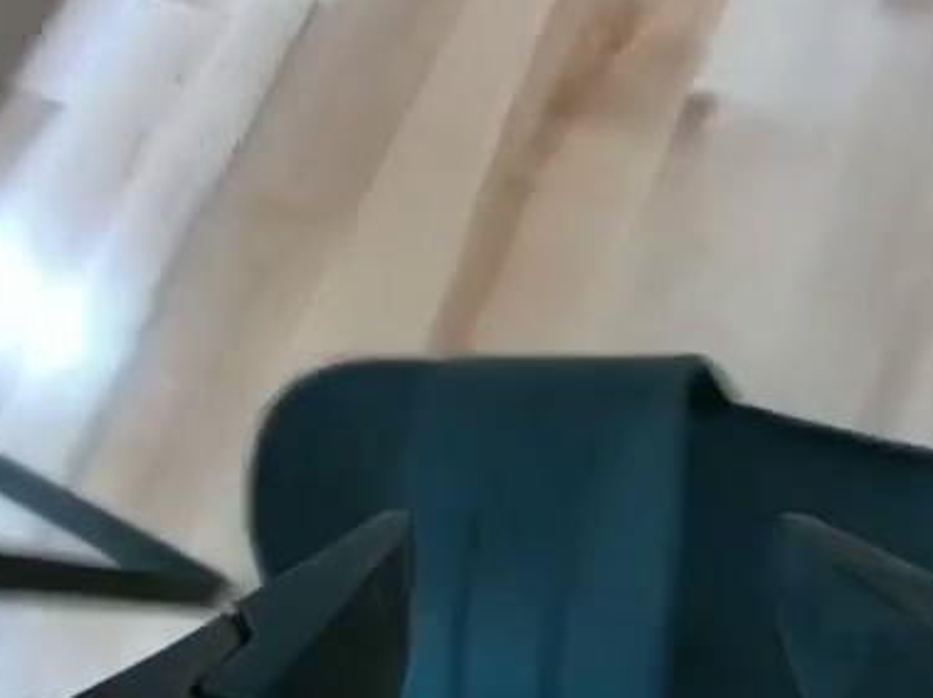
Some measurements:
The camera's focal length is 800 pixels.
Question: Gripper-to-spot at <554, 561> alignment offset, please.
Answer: Move the gripper 0 centimeters to the left and 5 centimeters down.

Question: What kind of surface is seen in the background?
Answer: Light wooden planks

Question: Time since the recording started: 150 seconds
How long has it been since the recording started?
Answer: It has been 150 seconds since the recording started.

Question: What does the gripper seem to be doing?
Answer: Reaching for or handling a large item

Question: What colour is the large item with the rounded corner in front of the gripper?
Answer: It is a dark blue-green.

